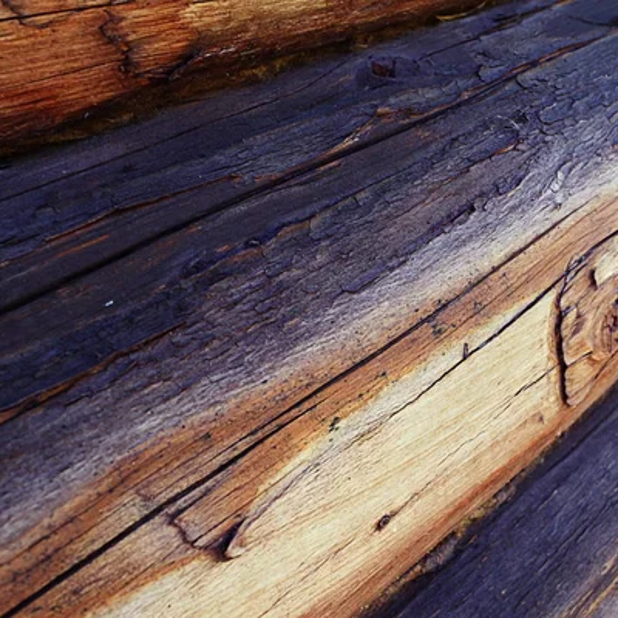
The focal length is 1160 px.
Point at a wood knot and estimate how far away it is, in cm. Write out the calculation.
Position in the image: (592, 320)
Edge pixels: (570, 405), (609, 254)
Apparent size = √((609 - 570)² + (405 - 254)²) = 156 px
Actual size ≈ 7.5 cm
Depth = focal length × actual size / apparent size = 1160 × 7.5 / 156 = 55.8 cm
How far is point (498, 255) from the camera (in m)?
0.518
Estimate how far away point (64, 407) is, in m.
0.421
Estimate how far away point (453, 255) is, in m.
0.507
